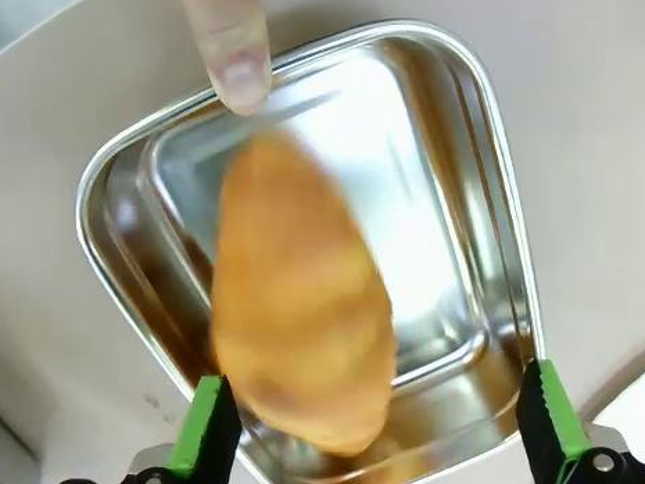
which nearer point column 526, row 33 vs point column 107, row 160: Point column 107, row 160.
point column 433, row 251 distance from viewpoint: 217 millimetres.
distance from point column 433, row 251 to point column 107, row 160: 142 millimetres.
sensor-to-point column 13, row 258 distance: 193 millimetres.
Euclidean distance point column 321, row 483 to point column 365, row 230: 120 millimetres.
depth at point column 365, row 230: 208 millimetres.
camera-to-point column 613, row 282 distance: 244 millimetres.
